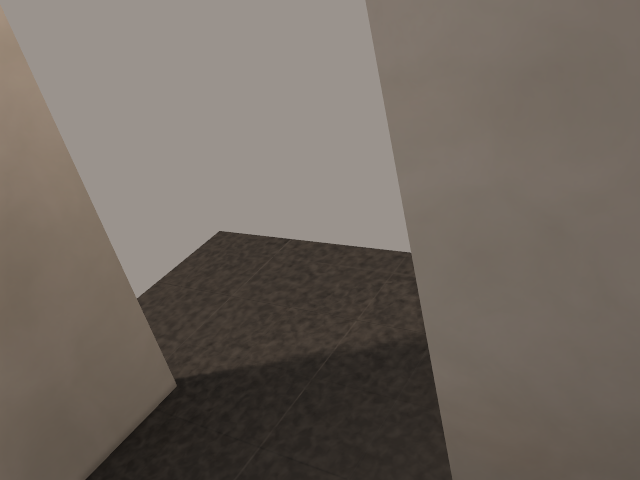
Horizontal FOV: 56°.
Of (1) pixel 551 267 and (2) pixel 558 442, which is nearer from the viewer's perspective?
(1) pixel 551 267

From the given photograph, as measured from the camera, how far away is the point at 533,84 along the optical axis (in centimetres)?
112.7

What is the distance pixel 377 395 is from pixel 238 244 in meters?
1.691

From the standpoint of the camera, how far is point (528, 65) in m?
1.114

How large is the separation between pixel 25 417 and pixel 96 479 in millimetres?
416

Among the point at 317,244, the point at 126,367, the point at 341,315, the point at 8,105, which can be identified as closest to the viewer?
the point at 8,105

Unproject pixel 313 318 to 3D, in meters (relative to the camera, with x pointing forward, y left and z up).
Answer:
(2.941, 0.032, -0.384)

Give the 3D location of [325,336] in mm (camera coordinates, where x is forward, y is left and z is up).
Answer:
(2799, -26, -450)

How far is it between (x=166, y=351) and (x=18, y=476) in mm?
949

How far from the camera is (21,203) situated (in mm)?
2050

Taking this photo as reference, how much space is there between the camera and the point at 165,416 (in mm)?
2578

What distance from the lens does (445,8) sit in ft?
3.732

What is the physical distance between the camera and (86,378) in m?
2.331

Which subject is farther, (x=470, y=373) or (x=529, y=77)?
(x=470, y=373)

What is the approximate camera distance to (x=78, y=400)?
7.578 ft

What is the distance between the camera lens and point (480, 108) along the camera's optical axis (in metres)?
1.207

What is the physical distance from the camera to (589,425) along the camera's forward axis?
1.501 metres

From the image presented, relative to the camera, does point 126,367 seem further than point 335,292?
No

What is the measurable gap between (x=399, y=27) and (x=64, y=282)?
1.603m

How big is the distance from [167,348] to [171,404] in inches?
16.72

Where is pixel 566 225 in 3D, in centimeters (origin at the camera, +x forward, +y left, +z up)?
(124.5, -51.1, 3.0)

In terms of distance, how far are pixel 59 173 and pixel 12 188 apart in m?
0.181

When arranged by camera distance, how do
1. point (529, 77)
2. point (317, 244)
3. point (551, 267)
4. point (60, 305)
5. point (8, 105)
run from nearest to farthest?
point (529, 77), point (551, 267), point (8, 105), point (60, 305), point (317, 244)
